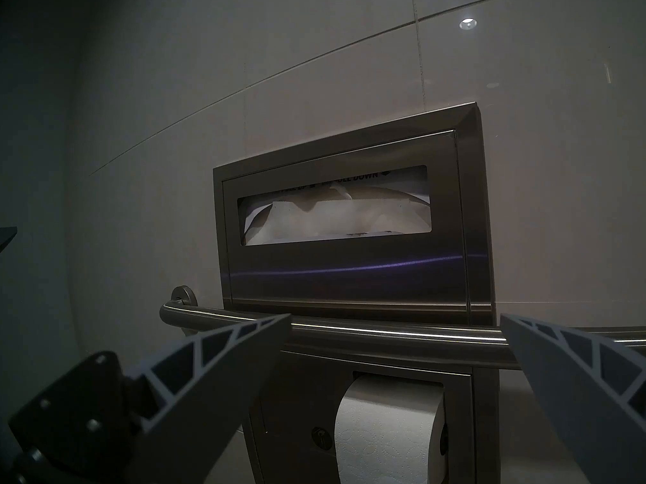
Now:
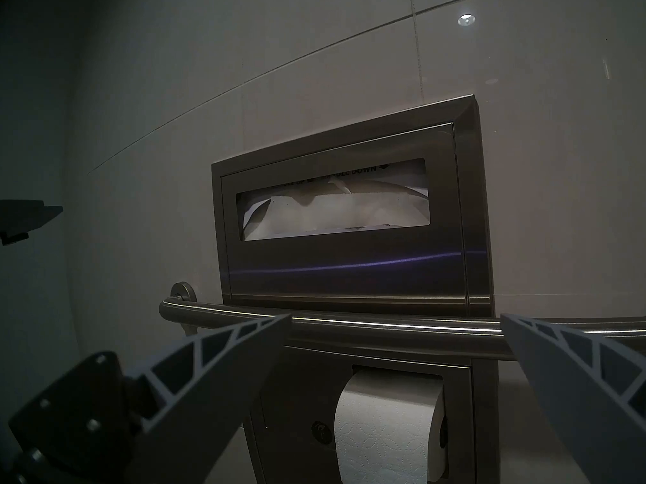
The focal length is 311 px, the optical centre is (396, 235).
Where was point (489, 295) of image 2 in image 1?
[491, 302]
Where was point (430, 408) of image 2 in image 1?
[431, 415]
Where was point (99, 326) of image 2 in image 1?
[99, 328]
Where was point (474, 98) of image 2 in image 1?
[476, 105]
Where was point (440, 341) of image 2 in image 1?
[441, 349]
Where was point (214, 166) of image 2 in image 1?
[215, 171]
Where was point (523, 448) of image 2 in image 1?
[523, 455]
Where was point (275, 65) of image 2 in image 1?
[277, 70]
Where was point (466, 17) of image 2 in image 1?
[468, 20]
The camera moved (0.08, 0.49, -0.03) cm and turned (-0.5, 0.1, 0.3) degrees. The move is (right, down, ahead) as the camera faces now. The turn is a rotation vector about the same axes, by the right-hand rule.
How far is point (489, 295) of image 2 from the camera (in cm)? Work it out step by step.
In image 1: (491, 302)
Lens distortion: small
Without the rotation = (491, 302) rotated by (0.5, -0.1, -0.3) degrees = (491, 299)
Shift in y = 299 - 295 = 4 px, too small to triangulate
Estimated depth ≈ 32.8 cm
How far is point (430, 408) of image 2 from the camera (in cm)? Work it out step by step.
In image 1: (431, 415)
Lens distortion: too large to triangulate
Estimated depth ≈ 32.3 cm
